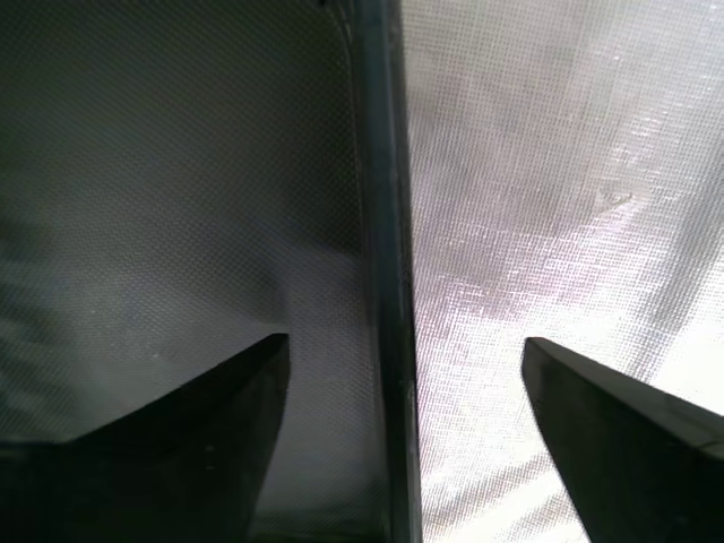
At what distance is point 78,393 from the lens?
0.128 m

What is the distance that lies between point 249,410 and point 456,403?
71 mm

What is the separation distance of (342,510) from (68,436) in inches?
3.49

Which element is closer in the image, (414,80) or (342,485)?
(414,80)

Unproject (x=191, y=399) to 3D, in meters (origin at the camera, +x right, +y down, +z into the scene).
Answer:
(-0.028, 0.020, 0.069)

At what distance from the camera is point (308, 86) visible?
0.099m

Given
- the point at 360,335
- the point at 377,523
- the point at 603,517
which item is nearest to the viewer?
the point at 603,517

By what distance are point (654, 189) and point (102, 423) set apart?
6.60 inches

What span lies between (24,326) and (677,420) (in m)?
0.153

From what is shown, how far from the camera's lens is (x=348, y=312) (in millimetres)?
119

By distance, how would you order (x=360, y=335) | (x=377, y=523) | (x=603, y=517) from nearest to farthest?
(x=603, y=517)
(x=360, y=335)
(x=377, y=523)

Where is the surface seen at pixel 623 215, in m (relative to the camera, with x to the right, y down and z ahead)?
(0.064, -0.015, 0.110)

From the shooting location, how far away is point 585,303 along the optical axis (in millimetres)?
118

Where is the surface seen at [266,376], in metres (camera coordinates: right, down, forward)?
(-0.020, 0.020, 0.086)

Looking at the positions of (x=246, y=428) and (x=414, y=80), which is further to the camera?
(x=414, y=80)

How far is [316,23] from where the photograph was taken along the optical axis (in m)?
0.095

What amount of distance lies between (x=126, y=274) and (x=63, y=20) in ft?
0.195

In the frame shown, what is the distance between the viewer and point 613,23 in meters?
0.094

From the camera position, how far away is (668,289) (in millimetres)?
116

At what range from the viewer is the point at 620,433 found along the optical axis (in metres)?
0.070

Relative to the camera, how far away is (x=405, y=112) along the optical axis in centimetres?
10.1

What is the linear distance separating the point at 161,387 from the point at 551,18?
13.9 cm

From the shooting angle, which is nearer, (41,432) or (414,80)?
(414,80)
